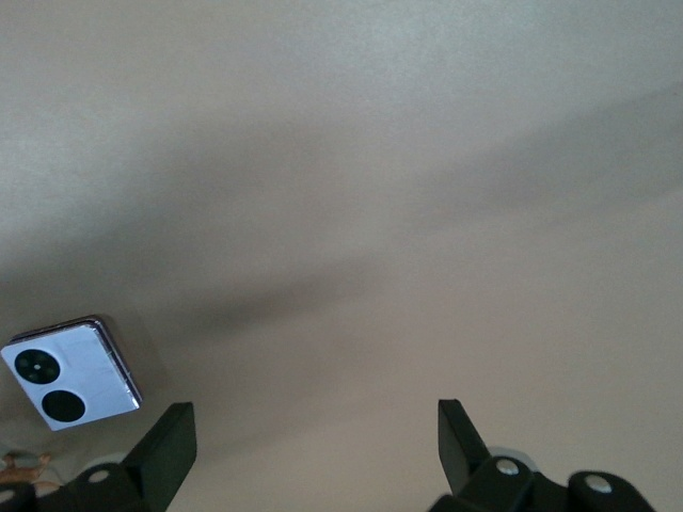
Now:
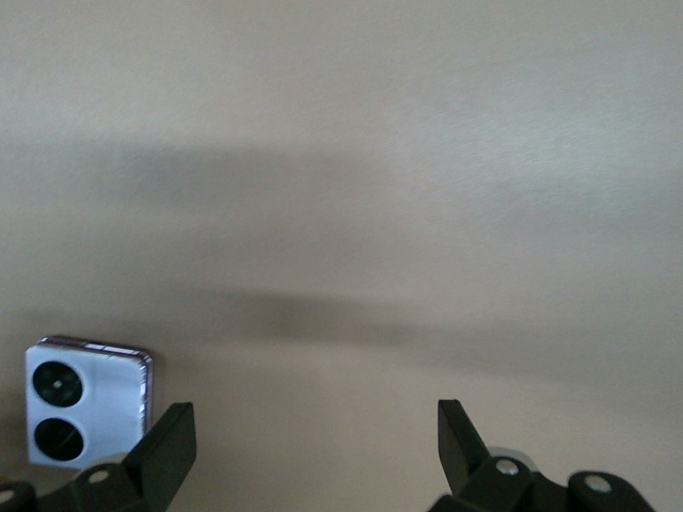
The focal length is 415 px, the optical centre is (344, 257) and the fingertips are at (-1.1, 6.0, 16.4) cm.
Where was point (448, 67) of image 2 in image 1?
out of view
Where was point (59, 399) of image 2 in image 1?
[45, 377]
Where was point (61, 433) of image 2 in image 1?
[62, 400]
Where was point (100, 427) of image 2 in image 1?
[88, 384]
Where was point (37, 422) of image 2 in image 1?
[40, 400]
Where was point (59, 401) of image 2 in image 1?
[46, 379]
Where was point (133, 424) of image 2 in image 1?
[111, 371]
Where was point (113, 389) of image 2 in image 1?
[81, 353]
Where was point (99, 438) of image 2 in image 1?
[92, 393]
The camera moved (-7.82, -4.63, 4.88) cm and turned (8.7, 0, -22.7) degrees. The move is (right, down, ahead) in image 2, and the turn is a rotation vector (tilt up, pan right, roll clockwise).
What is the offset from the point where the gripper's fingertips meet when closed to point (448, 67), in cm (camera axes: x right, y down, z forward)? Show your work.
In image 1: out of view, so can't triangulate
Depth by eye ≈ 22.2 cm
Right of the camera ≈ 5.7 cm
Down from the camera ≈ -10.3 cm
From the fingertips = (right, down, depth) - fingertips = (5.7, -10.3, 22.2) - (-1.1, 6.0, 16.4) = (6.8, -16.3, 5.8) cm
Between the fingers? no
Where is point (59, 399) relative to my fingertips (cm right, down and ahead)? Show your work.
In image 1: (45, 377)
Lens distortion: small
Without the rotation = (45, 377) rotated by (-8.7, 0, 22.7) degrees = (-2, 314)
Parallax in y = 314 - 399 = -85 px
Pixels from centre = 314 - 257 = 57 px
Depth = (focal length · move down - pixels from centre · move ahead) / parallax = (415 · (-4.63) - 57 · 4.88) / (-85) = (-1921.45 - 278.16) / (-85) = -2199.61 / (-85) = 25.9 cm
Right of the camera ≈ -18.0 cm
Down from the camera ≈ 9.0 cm
From the fingertips = (right, down, depth) - fingertips = (-18.0, 9.0, 25.9) - (-1.1, 6.0, 16.4) = (-16.9, 3.0, 9.5) cm
Between the fingers? no
